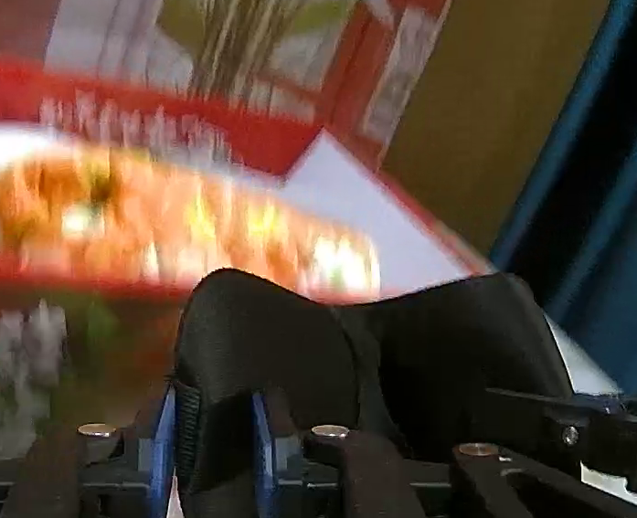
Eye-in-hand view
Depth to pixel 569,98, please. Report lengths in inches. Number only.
33.6
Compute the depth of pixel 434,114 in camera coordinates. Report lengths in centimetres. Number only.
78.4
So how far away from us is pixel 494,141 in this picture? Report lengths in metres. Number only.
0.848
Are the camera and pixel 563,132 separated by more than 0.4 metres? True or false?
True
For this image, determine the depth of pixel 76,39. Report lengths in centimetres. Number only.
57.3
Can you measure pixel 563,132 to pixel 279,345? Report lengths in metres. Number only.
0.797
